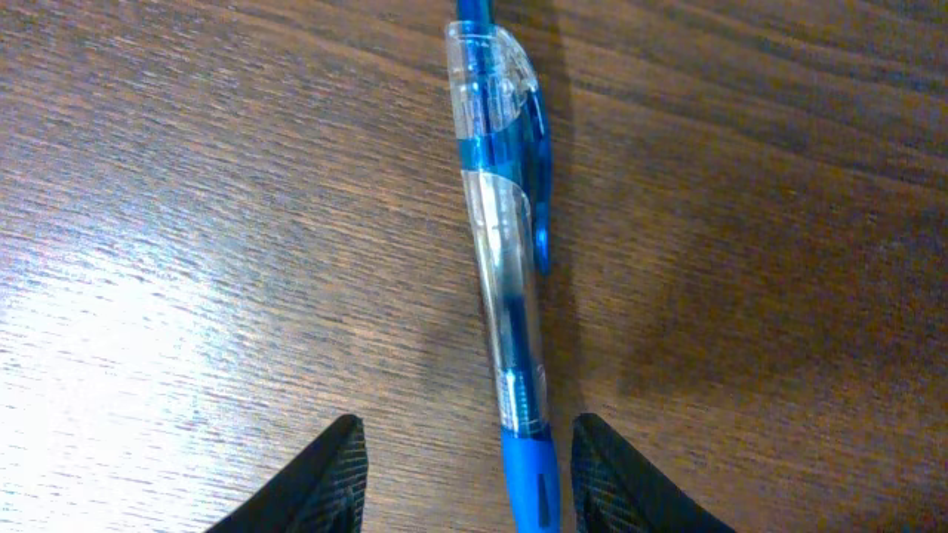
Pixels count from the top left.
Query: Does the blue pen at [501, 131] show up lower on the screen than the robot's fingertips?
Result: No.
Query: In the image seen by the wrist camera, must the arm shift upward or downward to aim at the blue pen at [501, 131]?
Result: Should be up.
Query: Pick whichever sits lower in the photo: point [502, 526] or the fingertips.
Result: Point [502, 526] is lower in the photo.
